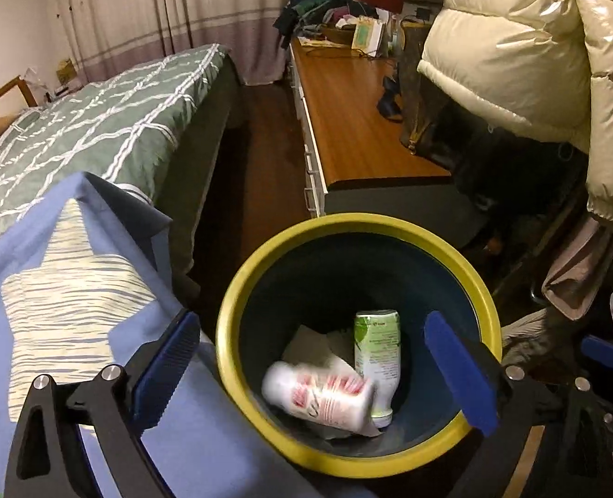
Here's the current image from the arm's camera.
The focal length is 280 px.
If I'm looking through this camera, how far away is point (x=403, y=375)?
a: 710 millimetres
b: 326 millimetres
b
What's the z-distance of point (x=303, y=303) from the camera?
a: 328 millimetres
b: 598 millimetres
a
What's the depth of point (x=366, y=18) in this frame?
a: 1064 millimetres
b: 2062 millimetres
a
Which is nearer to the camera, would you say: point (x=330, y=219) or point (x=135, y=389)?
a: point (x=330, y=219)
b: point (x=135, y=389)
b
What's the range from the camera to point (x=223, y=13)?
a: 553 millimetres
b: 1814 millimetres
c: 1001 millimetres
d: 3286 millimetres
b
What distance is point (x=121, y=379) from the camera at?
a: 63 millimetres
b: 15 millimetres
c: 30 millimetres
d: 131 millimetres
a
